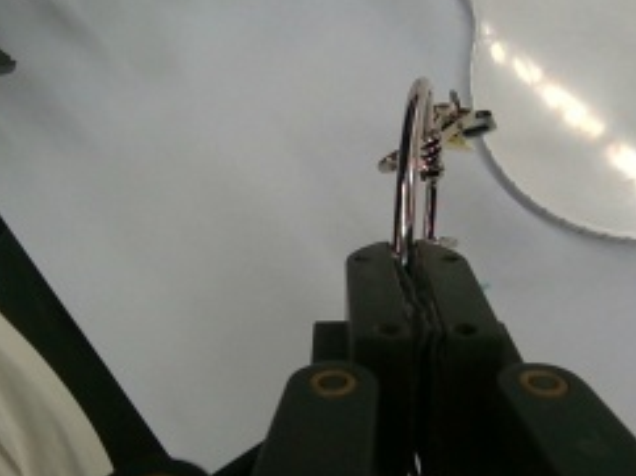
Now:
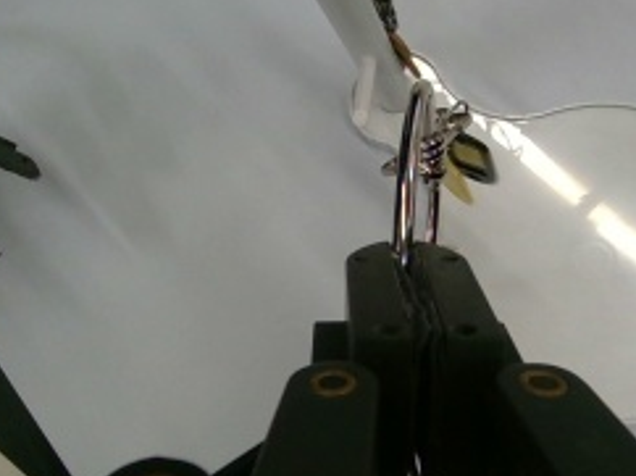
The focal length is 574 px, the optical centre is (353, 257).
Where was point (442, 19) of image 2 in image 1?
out of view
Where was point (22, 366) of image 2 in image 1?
[29, 219]
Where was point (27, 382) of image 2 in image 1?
[34, 235]
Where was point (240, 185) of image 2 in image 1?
[263, 12]
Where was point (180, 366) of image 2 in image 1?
[196, 209]
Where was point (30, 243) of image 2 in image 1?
[35, 88]
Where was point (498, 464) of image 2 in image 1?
on the gripper
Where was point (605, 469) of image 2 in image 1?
on the gripper
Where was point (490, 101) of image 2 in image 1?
out of view
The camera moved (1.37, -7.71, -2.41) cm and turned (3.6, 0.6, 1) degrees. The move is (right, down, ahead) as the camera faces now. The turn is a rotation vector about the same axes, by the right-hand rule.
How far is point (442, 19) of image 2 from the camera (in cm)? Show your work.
Same point in image 1: out of view, so can't triangulate
Depth ≈ 34.7 cm
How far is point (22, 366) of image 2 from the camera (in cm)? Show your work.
Same point in image 1: (29, 219)
Lens distortion: small
With the camera's turn undone = (29, 219) rotated by (-3.6, -0.6, -1) degrees = (21, 261)
Disparity in y = 261 - 366 = -105 px
Pixels from centre = 261 - 257 = 4 px
Depth = (focal length * move down - pixels from centre * move ahead) / disparity = (574 * (-7.71) - 4 * (-2.41)) / (-105) = (-4425.54 - (-9.64)) / (-105) = -4415.9 / (-105) = 42.1 cm
